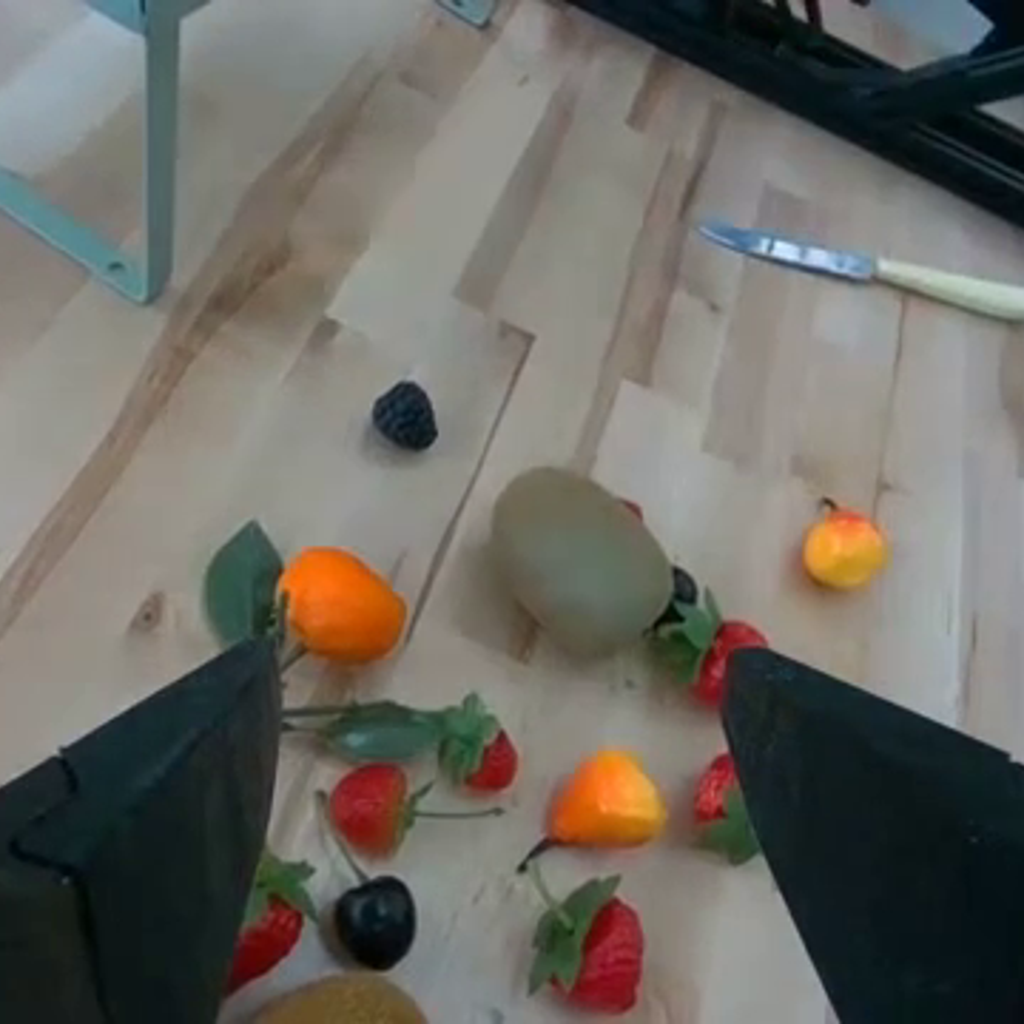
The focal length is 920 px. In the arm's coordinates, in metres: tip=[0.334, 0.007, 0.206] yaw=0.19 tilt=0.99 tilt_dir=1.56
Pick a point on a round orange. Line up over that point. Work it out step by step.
Round orange: at (342, 598)
Where the gripper would land: (273, 952)
Gap right in the picture ~ 0.009 m
Gap up in the picture ~ 0.098 m
Picture right, in the arm's axes = (cos(yaw), sin(yaw)) = (cos(0.19), sin(0.19)) = (0.982, 0.189)
Picture up, in the arm's axes = (-sin(yaw), cos(yaw)) = (-0.189, 0.982)
Move = gap right * picture right + gap up * picture up = 0.009 * (0.982, 0.189) + 0.098 * (-0.189, 0.982) = (-0.010, 0.098) m
Goal = tip + move = (0.334, 0.007) + (-0.010, 0.098) = (0.324, 0.105) m
Distance to move = sqrt((-0.010)**2 + 0.098**2) = 0.099 m
Lined up to begin with (within 0.02 m)? 0.099 >= 0.02, so no
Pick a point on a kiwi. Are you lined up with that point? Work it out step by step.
Kiwi: at (581, 558)
Where the gripper would land: (273, 952)
Gap right in the picture ~ 0.089 m
Gap up in the picture ~ 0.122 m
Picture right, in the arm's axes = (cos(yaw), sin(yaw)) = (cos(0.19), sin(0.19)) = (0.982, 0.189)
Picture up, in the arm's axes = (-sin(yaw), cos(yaw)) = (-0.189, 0.982)
Move = gap right * picture right + gap up * picture up = 0.089 * (0.982, 0.189) + 0.122 * (-0.189, 0.982) = (0.064, 0.137) m
Goal = tip + move = (0.334, 0.007) + (0.064, 0.137) = (0.398, 0.144) m
Distance to move = sqrt(0.064**2 + 0.137**2) = 0.151 m
Lined up (within 0.02 m)? 0.151 >= 0.02, so no
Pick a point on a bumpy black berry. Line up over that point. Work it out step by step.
Bumpy black berry: at (399, 411)
Where the gripper would land: (273, 952)
Gap right in the picture ~ 0.029 m
Gap up in the picture ~ 0.193 m
Picture right, in the arm's axes = (cos(yaw), sin(yaw)) = (cos(0.19), sin(0.19)) = (0.982, 0.189)
Picture up, in the arm's axes = (-sin(yaw), cos(yaw)) = (-0.189, 0.982)
Move = gap right * picture right + gap up * picture up = 0.029 * (0.982, 0.189) + 0.193 * (-0.189, 0.982) = (-0.008, 0.195) m
Goal = tip + move = (0.334, 0.007) + (-0.008, 0.195) = (0.326, 0.202) m
Distance to move = sqrt((-0.008)**2 + 0.195**2) = 0.195 m
Lined up to begin with (within 0.02 m)? 0.195 >= 0.02, so no
